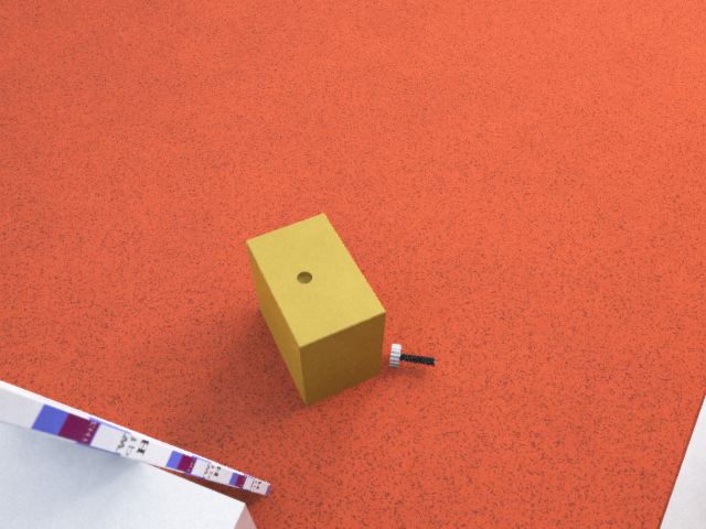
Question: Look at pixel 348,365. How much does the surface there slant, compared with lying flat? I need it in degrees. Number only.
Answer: 90

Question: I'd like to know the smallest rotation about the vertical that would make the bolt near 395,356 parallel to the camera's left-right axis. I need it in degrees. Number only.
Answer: 10

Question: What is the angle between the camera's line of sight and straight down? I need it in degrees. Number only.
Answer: 38

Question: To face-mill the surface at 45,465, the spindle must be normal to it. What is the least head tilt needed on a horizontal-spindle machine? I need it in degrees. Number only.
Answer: 90

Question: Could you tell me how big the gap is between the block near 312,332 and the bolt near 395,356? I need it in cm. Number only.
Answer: 0.5

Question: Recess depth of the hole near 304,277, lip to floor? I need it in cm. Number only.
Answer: 0.4

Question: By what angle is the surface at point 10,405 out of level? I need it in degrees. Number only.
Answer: 90

